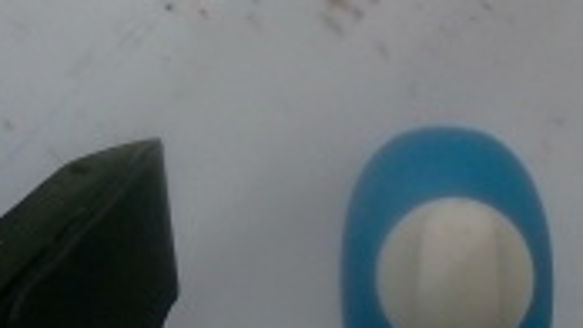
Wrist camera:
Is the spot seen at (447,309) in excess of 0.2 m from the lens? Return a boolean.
false
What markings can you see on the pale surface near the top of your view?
Small brownish specks and smudges
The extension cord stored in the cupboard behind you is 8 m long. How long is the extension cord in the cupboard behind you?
The extension cord is 8 m long.
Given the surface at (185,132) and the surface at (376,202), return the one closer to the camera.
surface at (376,202)
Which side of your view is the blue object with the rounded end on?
The right side
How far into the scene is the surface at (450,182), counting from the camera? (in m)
0.157
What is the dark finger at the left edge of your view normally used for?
It is normally used for gripping and holding objects.
